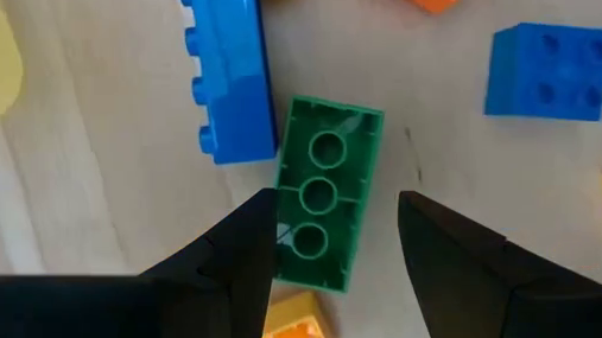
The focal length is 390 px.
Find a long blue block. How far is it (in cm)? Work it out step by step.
Location: (228, 57)
Edge pixels: (200, 61), (264, 52)
Apparent span = sqrt((264 - 200)**2 + (61 - 52)**2) = 65 px
Actual span ~ 2.0 cm
Distance from the camera = focal length * actual span / apparent span = 390 * 2.0 / 65 = 12.0 cm
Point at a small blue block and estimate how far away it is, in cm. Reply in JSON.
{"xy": [547, 71], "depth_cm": 13.0}
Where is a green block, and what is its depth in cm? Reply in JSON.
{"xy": [322, 193], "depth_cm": 13.2}
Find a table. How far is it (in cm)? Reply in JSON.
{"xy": [88, 102], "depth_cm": 15.1}
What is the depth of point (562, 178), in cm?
15.2
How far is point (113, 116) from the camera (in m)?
0.15
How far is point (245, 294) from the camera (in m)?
0.07
